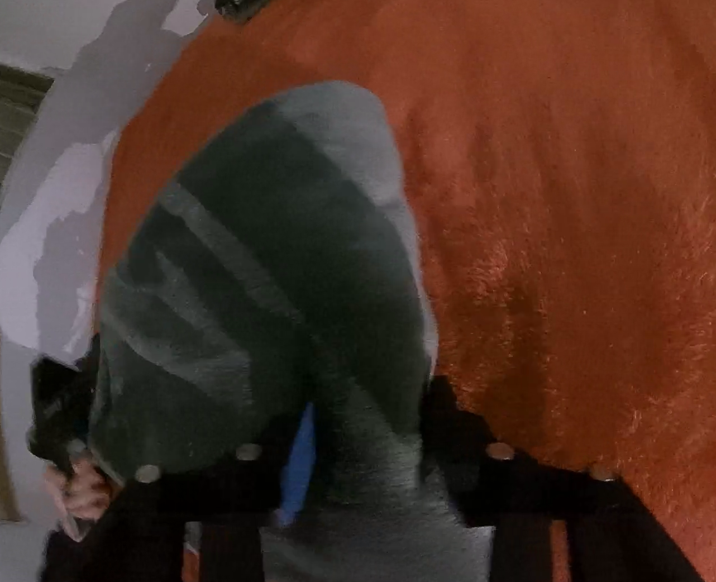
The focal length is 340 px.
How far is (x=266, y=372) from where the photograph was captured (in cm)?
11.4

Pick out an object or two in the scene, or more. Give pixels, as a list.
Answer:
- orange fleece blanket (629,199)

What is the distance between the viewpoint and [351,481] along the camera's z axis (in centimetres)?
9.9

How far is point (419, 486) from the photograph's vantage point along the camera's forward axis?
94 mm

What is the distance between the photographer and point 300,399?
0.11 metres

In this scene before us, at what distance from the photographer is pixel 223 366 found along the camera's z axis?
121 millimetres

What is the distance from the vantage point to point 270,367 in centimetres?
11.5

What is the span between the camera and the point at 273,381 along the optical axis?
113mm
